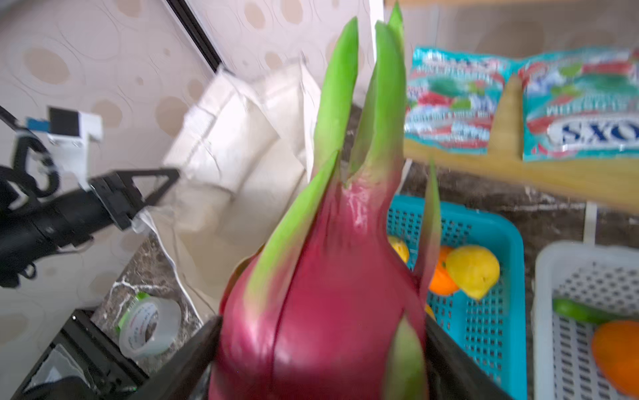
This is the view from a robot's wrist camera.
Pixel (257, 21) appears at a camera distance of 580 mm.
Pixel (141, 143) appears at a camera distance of 605 mm.
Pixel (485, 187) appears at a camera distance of 415 mm.
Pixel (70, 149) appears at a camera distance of 263 mm.
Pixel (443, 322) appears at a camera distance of 339 mm.
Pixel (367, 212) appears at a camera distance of 78 mm.
